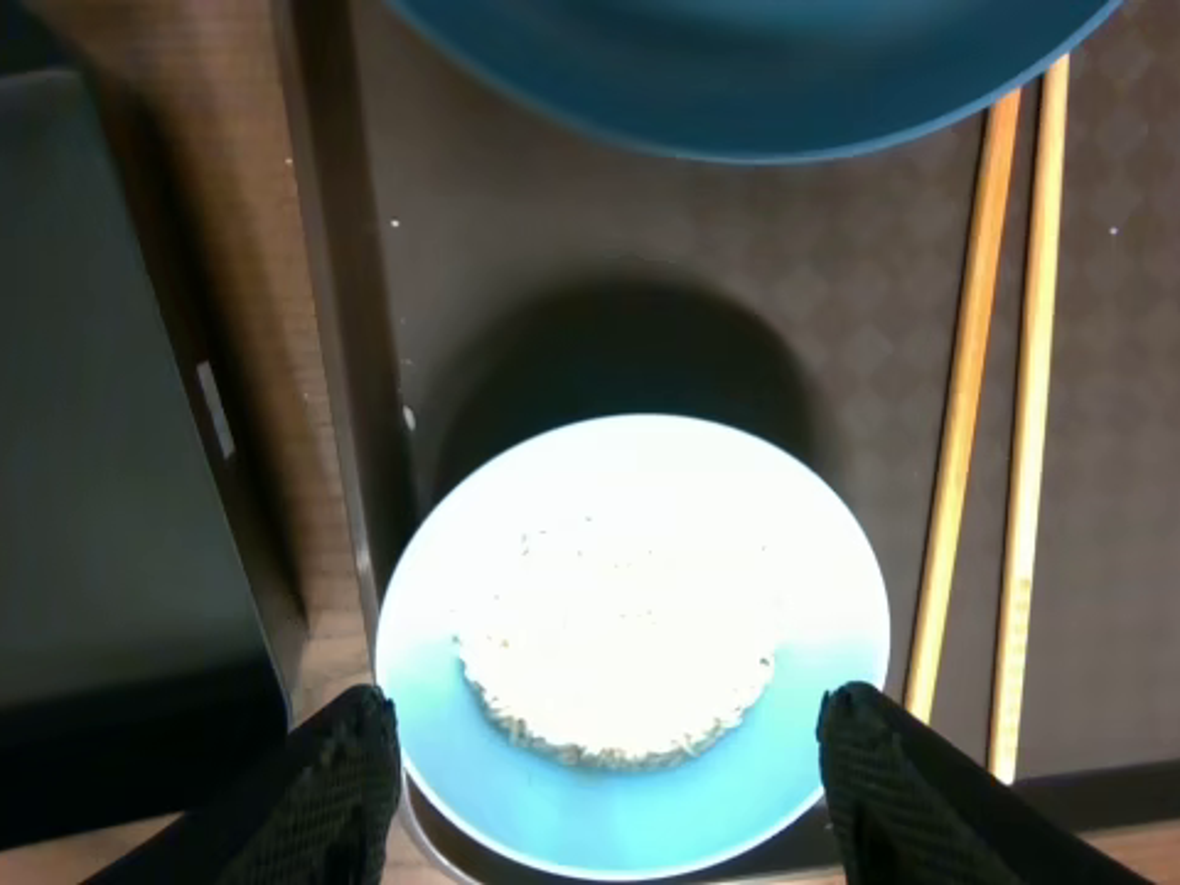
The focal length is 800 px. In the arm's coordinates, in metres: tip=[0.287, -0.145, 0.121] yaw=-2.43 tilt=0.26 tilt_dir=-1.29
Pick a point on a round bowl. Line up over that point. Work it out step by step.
Round bowl: pixel (628, 480)
Spot straight below the gripper: (553, 480)
Gap right in the image ≈ 0.020 m
Gap up in the image ≈ -0.001 m
Image right, in the arm's axes = (cos(yaw), sin(yaw)) = (cos(-2.43), sin(-2.43)) = (-0.757, -0.653)
Image up, in the arm's axes = (-sin(yaw), cos(yaw)) = (0.653, -0.757)
Move = gap right × image right + gap up × image up = 0.020 × (-0.757, -0.653) + (-0.001) × (0.653, -0.757) = (-0.016, -0.012) m
Target = tip + move = (0.287, -0.145) + (-0.016, -0.012) = (0.271, -0.157) m
Distance to move = √((-0.016)² + (-0.012)²) = 0.02000 m
Lined up before moving (within 0.02 m)? 0.02000 ≥ 0.02, so no
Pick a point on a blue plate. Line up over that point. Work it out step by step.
Blue plate: pixel (741, 82)
Spot straight below the gripper: (553, 480)
Gap right in the image ≈ 0.045 m
Gap up in the image ≈ 0.096 m
Image right, in the arm's axes = (cos(yaw), sin(yaw)) = (cos(-2.43), sin(-2.43)) = (-0.757, -0.653)
Image up, in the arm's axes = (-sin(yaw), cos(yaw)) = (0.653, -0.757)
Move = gap right × image right + gap up × image up = 0.045 × (-0.757, -0.653) + 0.096 × (0.653, -0.757) = (0.029, -0.102) m
Target = tip + move = (0.287, -0.145) + (0.029, -0.102) = (0.316, -0.247) m
Distance to move = √(0.029² + (-0.102)²) = 0.106 m
Lined up before moving (within 0.02 m)? 0.106 ≥ 0.02, so no
